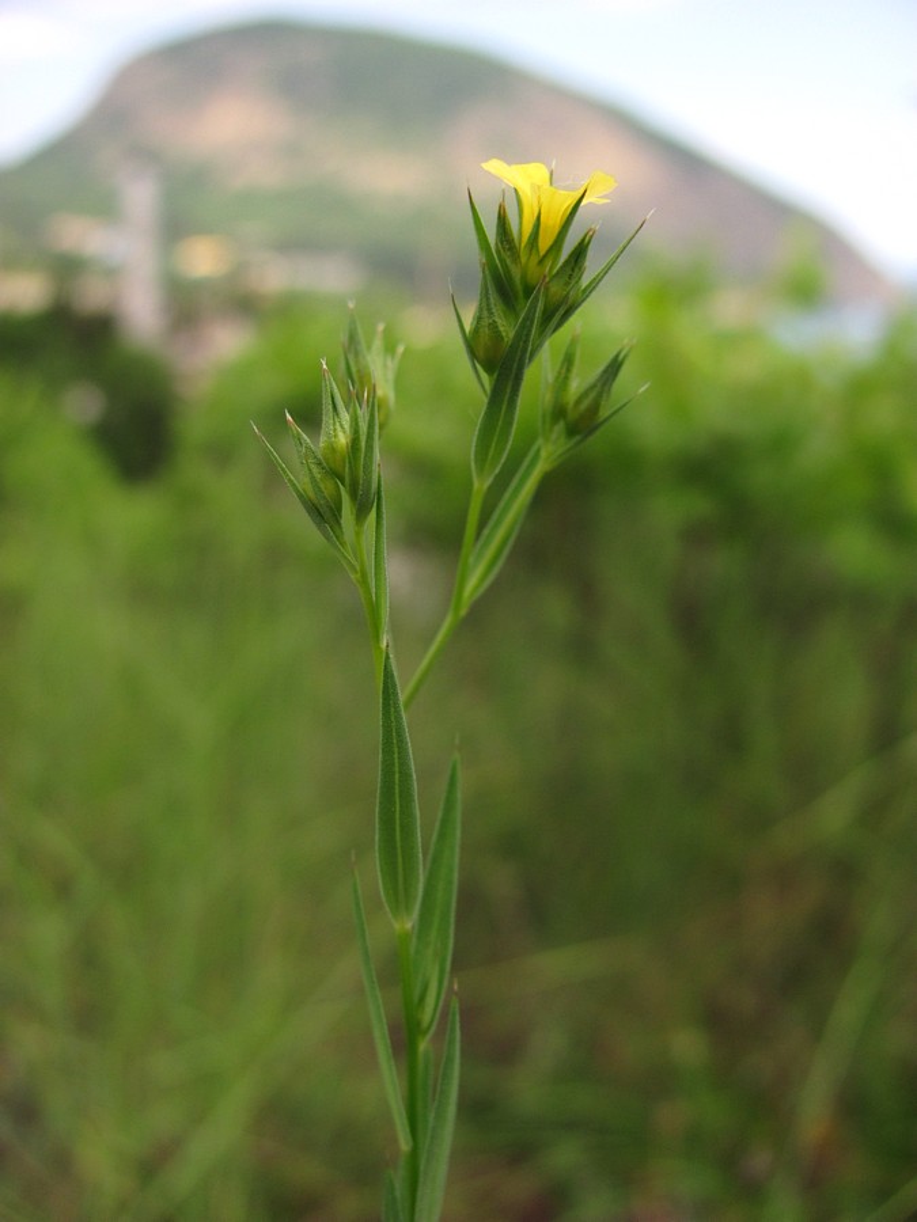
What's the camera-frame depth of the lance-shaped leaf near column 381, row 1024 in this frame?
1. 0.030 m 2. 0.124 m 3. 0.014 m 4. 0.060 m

2

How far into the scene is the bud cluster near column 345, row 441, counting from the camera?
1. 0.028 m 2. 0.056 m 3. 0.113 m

3

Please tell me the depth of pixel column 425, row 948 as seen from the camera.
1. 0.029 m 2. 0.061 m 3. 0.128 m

3

